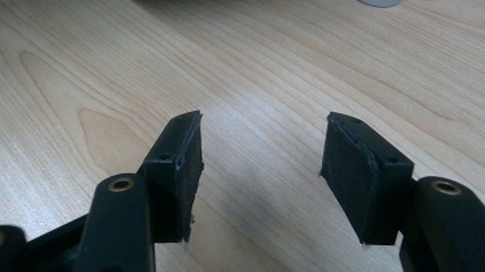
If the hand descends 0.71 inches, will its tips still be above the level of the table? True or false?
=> true
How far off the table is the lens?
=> It's 5.0 inches up.
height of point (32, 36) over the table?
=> Its height is 0.0 inches.
